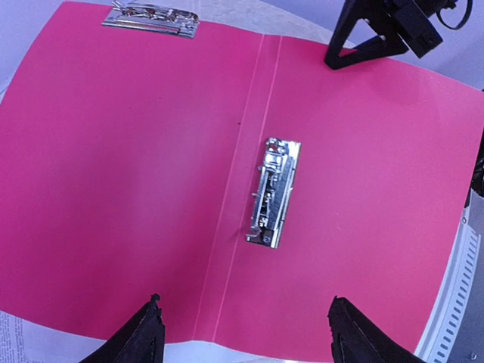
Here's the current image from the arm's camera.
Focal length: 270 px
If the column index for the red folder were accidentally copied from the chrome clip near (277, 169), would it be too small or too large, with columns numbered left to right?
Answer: too large
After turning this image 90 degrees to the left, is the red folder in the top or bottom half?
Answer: bottom
